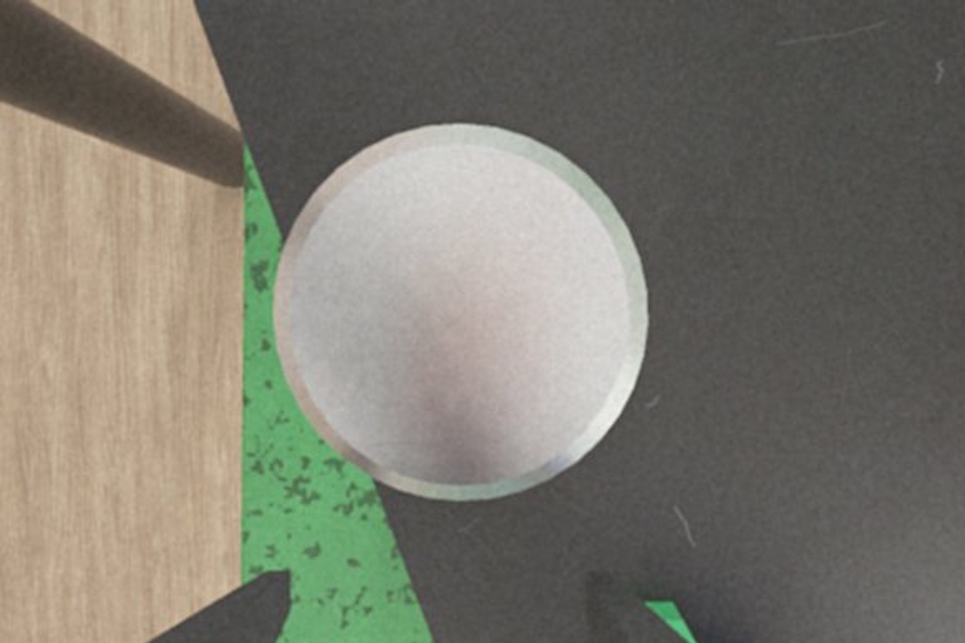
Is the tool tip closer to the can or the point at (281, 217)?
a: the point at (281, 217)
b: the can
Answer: b
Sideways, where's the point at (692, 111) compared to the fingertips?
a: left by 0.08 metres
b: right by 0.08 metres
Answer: b
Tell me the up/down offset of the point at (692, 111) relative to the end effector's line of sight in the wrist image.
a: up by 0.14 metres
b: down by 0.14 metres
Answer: a
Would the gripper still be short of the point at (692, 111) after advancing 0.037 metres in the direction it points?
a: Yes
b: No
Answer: a
